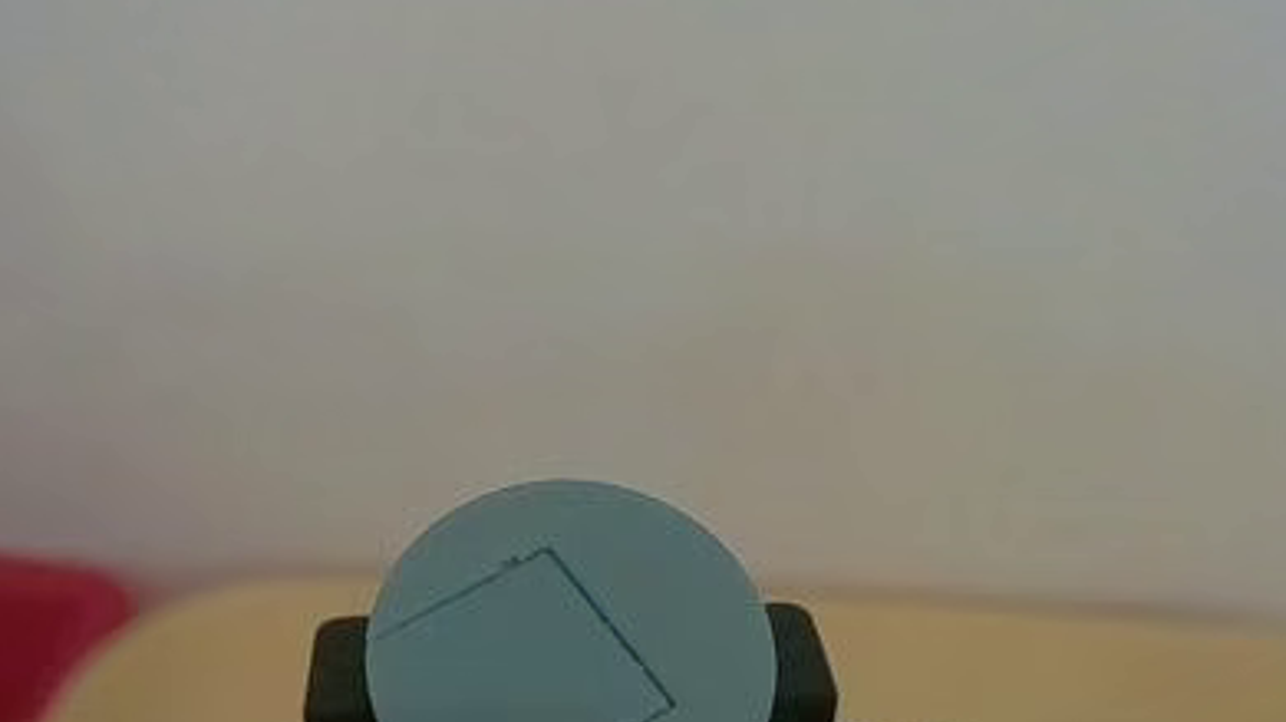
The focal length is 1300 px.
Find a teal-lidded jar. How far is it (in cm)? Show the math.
Pixel: (558, 690)
Opposite edges: (367, 695), (773, 695)
Size in the image = 773 - 367 = 406 px
Actual size: about 4.9 cm
Depth = focal length * actual size / size in the image = 1300 * 4.9 / 406 = 15.7 cm
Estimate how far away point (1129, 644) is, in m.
0.34
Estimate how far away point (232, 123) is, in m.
0.31
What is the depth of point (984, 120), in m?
0.28
